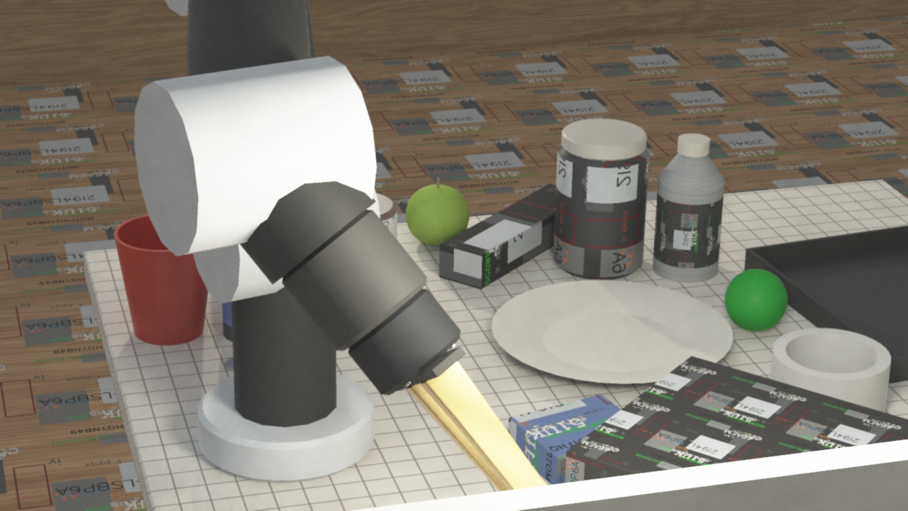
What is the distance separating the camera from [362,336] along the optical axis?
1200 mm

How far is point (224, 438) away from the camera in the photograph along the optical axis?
5.029ft

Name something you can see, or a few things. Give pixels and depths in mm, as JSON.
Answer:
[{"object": "ball", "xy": [755, 299], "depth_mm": 1767}, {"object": "jar", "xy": [601, 199], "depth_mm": 1860}]

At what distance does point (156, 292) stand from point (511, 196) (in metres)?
2.698

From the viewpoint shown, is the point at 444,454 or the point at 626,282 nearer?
the point at 444,454

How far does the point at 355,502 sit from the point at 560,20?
4012 millimetres

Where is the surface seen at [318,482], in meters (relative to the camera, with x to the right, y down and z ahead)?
(-0.105, 0.176, 1.536)

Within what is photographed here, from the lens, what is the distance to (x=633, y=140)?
1.861 meters

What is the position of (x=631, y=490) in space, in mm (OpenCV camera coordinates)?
(93, 123, 1033)

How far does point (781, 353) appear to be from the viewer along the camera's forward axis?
1.649 metres

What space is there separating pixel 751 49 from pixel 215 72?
4.352 m

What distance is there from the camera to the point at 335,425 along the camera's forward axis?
5.079 ft

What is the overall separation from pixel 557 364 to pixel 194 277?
326 mm

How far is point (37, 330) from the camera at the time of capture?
372.0cm

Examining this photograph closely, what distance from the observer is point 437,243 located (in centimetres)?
195.3

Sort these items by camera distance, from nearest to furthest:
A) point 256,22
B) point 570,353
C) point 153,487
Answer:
point 256,22, point 153,487, point 570,353

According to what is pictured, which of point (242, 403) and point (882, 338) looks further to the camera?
point (882, 338)

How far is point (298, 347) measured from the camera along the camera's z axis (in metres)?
1.520
